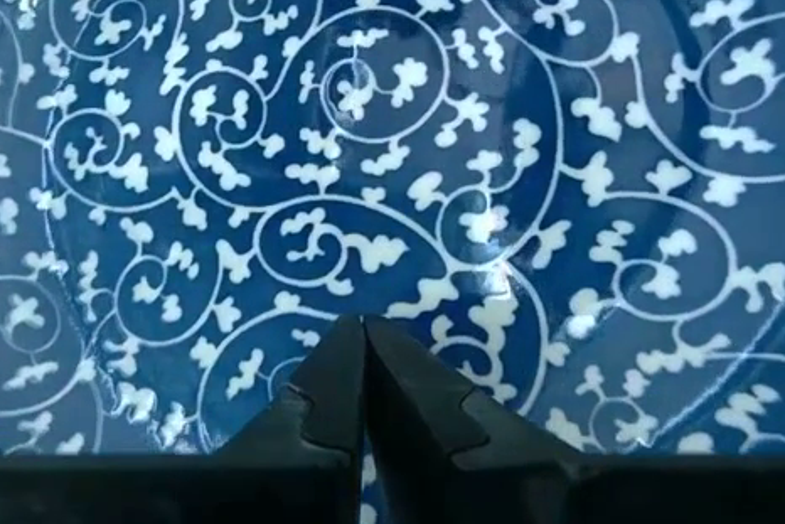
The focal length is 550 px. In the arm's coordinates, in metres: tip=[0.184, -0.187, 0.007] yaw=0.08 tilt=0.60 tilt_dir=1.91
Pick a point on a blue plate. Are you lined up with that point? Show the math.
Blue plate: at (491, 139)
Going straight down, the gripper lands at: (365, 339)
Gap right in the picture ≈ 0.027 m
Gap up in the picture ≈ 0.040 m
Picture right, in the arm's axes = (cos(yaw), sin(yaw)) = (cos(0.08), sin(0.08)) = (0.997, 0.080)
Picture up, in the arm's axes = (-sin(yaw), cos(yaw)) = (-0.080, 0.997)
Move = gap right × picture right + gap up × picture up = 0.027 × (0.997, 0.080) + 0.040 × (-0.080, 0.997) = (0.024, 0.042) m
Goal = tip + move = (0.184, -0.187) + (0.024, 0.042) = (0.208, -0.145) m
Length of the move = √(0.024² + 0.042²) = 0.048 m
Lined up (within 0.02 m)? 0.048 ≥ 0.02, so no
